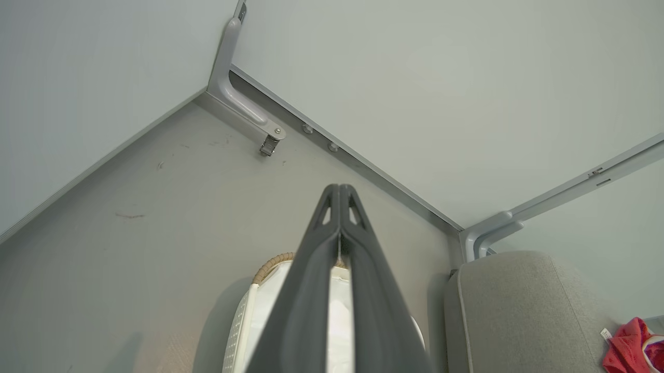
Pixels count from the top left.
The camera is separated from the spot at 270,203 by 597 millimeters.
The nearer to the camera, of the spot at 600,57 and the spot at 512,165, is the spot at 600,57.
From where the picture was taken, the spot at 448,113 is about 638 millimeters away.
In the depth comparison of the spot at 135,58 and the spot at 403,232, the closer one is the spot at 135,58.
